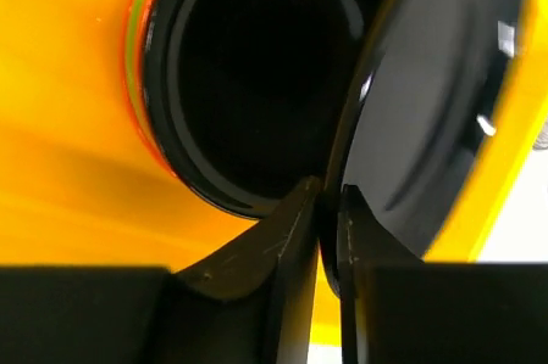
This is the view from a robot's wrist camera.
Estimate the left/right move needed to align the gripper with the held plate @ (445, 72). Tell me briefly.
My estimate is 4.6 cm right.
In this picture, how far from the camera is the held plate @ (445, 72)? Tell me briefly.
Somewhere near 19.4 cm.
